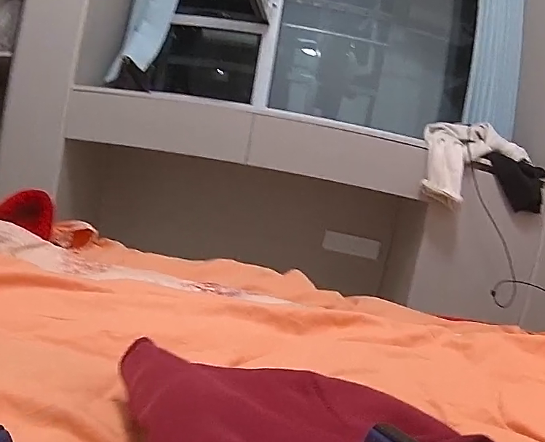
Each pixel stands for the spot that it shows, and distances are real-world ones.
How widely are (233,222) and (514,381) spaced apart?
5.919 feet

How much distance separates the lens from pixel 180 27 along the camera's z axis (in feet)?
8.187

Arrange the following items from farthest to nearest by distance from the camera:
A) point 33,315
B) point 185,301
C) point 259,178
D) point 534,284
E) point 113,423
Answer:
point 259,178 → point 534,284 → point 185,301 → point 33,315 → point 113,423

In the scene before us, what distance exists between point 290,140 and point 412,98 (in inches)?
41.62

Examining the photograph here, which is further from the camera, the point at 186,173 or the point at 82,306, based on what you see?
the point at 186,173

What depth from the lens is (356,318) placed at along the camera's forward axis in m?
0.715

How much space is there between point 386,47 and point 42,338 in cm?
245.6

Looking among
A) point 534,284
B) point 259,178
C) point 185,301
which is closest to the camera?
point 185,301

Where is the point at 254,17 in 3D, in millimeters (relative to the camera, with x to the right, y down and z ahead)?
(-61, -957, 2443)

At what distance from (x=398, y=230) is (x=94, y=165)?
1264mm

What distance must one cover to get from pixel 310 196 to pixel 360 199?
0.214 m

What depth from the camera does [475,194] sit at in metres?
1.791

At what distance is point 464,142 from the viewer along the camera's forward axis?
6.145ft

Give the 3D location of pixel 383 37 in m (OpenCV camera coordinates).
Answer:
(0.565, -0.914, 2.579)

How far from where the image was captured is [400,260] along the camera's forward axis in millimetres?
2048

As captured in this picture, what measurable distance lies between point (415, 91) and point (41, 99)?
5.638 feet

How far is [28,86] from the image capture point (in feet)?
5.992

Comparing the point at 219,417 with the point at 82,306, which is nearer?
the point at 219,417

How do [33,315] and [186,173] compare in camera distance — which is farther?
[186,173]

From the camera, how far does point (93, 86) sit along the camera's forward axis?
1.839 m

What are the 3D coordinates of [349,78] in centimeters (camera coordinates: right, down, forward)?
(38.2, -69.5, 258.5)

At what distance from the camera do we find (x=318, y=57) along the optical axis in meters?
2.569

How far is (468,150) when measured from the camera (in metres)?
1.810
